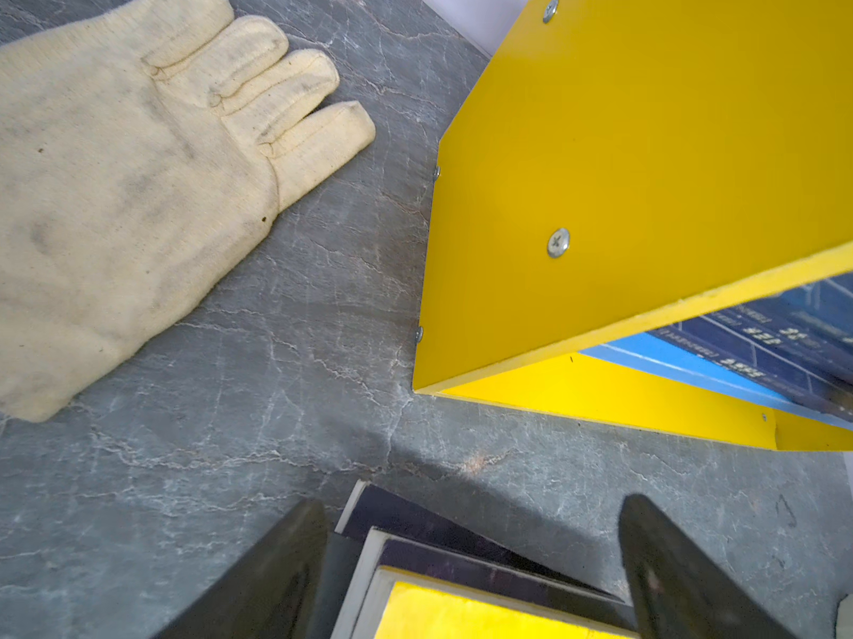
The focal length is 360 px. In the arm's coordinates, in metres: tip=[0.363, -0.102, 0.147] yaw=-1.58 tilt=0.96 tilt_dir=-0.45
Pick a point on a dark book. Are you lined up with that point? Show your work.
Dark book: at (823, 393)
Where the gripper would land, going straight down: (336, 493)
Gap right in the image: about 0.178 m
Gap up in the image: about 0.040 m
Image right, in the arm's axes = (cos(yaw), sin(yaw)) = (cos(-1.58), sin(-1.58)) = (-0.009, -1.000)
Image up, in the arm's axes = (-sin(yaw), cos(yaw)) = (1.000, -0.009)
Move = gap right * image right + gap up * image up = 0.178 * (-0.009, -1.000) + 0.040 * (1.000, -0.009) = (0.038, -0.178) m
Goal = tip + move = (0.363, -0.102) + (0.038, -0.178) = (0.401, -0.280) m
Distance to move = sqrt(0.038^2 + (-0.178)^2) = 0.182 m
Lined up (within 0.02 m)? 0.182 >= 0.02, so no
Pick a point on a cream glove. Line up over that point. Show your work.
Cream glove: at (134, 142)
Where the gripper would land, going straight down: (336, 493)
Gap right in the image: about -0.124 m
Gap up in the image: about 0.161 m
Image right, in the arm's axes = (cos(yaw), sin(yaw)) = (cos(-1.58), sin(-1.58)) = (-0.009, -1.000)
Image up, in the arm's axes = (-sin(yaw), cos(yaw)) = (1.000, -0.009)
Move = gap right * image right + gap up * image up = -0.124 * (-0.009, -1.000) + 0.161 * (1.000, -0.009) = (0.162, 0.123) m
Goal = tip + move = (0.363, -0.102) + (0.162, 0.123) = (0.525, 0.021) m
Distance to move = sqrt(0.162^2 + 0.123^2) = 0.203 m
Lined up before moving (within 0.02 m)? 0.203 >= 0.02, so no
